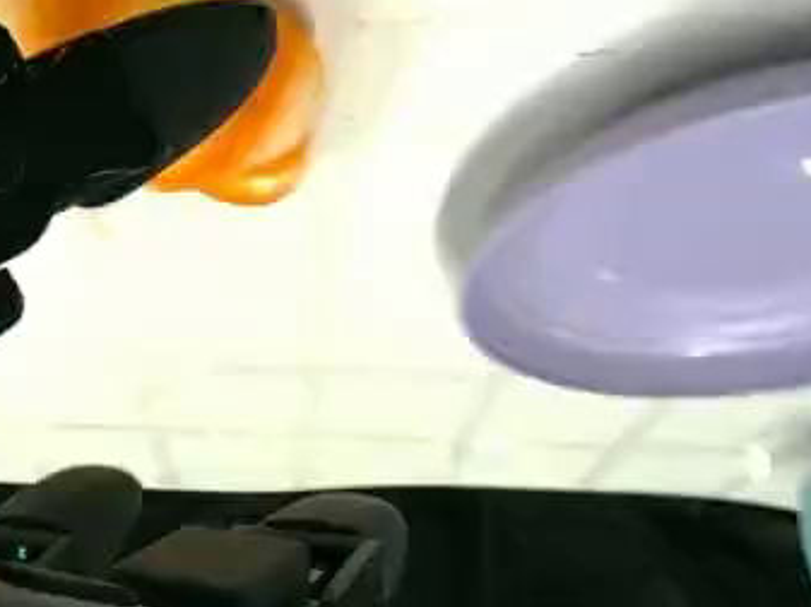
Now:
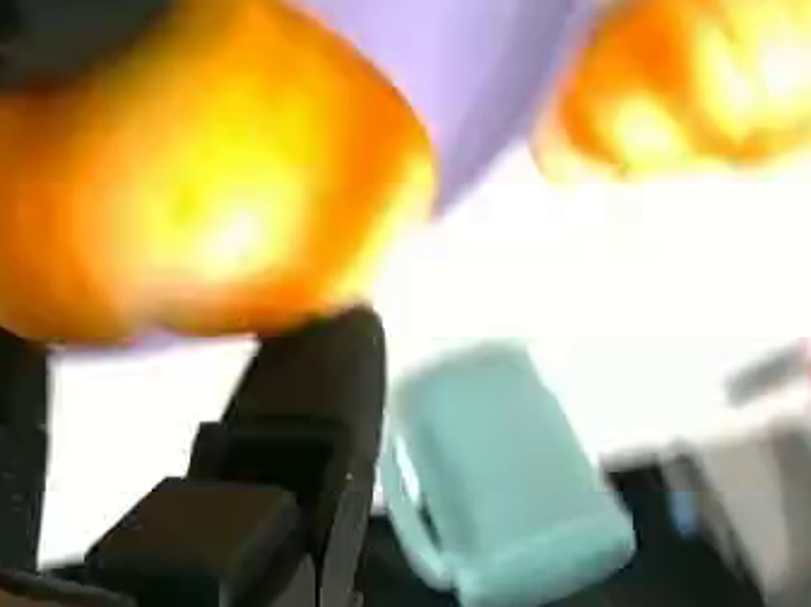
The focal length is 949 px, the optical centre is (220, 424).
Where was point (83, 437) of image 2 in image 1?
[558, 424]
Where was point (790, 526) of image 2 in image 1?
out of view
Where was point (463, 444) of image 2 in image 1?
out of view
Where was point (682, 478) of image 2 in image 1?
out of view
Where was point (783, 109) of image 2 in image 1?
out of view
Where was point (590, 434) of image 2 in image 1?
out of view
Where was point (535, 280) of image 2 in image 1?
out of view
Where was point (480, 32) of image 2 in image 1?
out of view
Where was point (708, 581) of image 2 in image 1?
out of view
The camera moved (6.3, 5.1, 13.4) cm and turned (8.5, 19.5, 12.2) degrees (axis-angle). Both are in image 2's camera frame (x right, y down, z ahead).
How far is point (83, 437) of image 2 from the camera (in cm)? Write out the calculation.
In image 1: (558, 424)
Lens distortion: small
With the camera's turn undone = (558, 424) rotated by (-8.5, -19.5, -12.2) degrees = (232, 527)
Disparity in x = 232 - 83 = 149 px
Pixels from centre = 232 - 220 = 12 px
Depth = (focal length * move right - pixels from centre * move ahead) / disparity = (949 * 6.3 - 12 * 13.4) / 149 = (5978.7 - 160.8) / 149 = 5817.9 / 149 = 39.0 cm
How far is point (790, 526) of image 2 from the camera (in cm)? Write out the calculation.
In image 1: out of view, so can't triangulate
Depth by eye ~ 171.8 cm
